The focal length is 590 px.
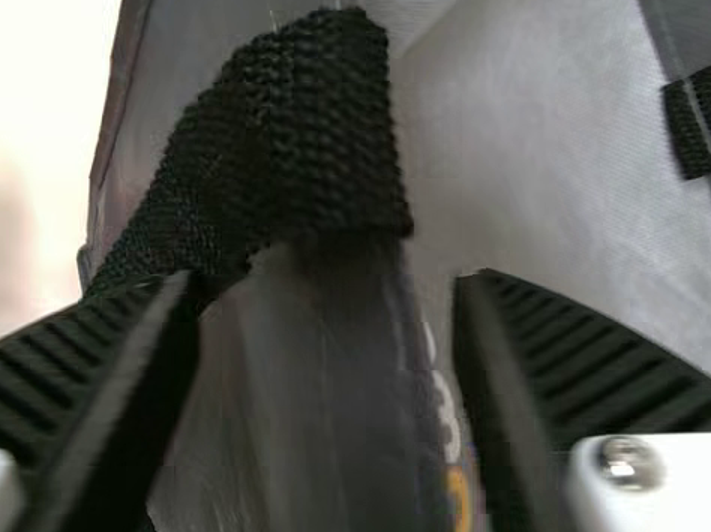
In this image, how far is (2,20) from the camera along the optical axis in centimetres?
45.8

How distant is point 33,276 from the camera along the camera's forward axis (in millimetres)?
420

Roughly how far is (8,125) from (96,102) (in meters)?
0.066

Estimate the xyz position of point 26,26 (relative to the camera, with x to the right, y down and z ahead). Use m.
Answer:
(-0.262, -0.191, 0.464)

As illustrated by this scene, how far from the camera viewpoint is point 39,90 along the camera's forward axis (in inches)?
17.99

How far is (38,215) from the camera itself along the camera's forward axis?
1.427ft

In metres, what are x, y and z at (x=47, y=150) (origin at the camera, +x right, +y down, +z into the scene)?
(-0.235, -0.088, 0.449)

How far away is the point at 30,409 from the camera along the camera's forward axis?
0.258 ft

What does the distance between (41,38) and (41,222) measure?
155 mm

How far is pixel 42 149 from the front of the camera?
1.470 ft

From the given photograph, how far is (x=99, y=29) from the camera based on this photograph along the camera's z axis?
486 millimetres

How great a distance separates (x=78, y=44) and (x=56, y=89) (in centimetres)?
4.5

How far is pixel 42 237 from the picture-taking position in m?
0.429

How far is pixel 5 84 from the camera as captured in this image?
1.471 ft

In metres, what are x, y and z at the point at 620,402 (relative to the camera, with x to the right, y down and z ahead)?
(0.035, 0.018, 0.078)

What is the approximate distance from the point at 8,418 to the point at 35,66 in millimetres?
471
